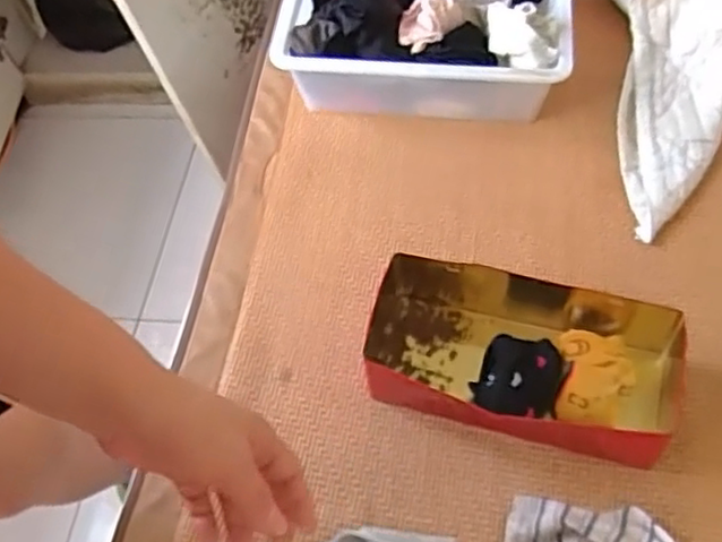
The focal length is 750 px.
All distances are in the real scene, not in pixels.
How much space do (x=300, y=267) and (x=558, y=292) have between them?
28.8 centimetres

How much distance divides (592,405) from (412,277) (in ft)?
0.755

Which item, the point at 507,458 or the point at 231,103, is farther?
the point at 231,103

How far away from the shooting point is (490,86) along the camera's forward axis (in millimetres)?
862

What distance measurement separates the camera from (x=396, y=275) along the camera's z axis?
0.825 m

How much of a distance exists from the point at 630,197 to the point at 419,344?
1.029 feet

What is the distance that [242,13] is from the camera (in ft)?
3.978

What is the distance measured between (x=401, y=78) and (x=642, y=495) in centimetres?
51.3

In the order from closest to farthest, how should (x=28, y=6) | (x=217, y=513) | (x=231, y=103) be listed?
(x=217, y=513) < (x=231, y=103) < (x=28, y=6)

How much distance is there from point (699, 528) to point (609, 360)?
162mm

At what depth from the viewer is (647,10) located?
2.924 ft

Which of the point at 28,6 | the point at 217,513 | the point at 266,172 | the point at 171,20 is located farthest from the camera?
the point at 28,6

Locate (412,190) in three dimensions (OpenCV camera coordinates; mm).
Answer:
(64, -100, 914)

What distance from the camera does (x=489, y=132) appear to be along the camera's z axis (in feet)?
3.091

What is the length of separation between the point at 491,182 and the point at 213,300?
0.363m

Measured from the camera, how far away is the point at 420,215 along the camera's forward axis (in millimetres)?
893

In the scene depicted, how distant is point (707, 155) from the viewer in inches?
34.03

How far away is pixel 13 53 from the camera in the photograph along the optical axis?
1562 millimetres

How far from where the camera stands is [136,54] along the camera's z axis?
1573 millimetres

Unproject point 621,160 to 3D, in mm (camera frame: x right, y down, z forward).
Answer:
(316, -135, 888)

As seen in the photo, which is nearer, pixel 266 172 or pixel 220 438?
pixel 220 438

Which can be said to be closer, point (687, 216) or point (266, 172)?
point (687, 216)

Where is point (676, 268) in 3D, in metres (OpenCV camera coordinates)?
(0.347, -0.003, 0.817)
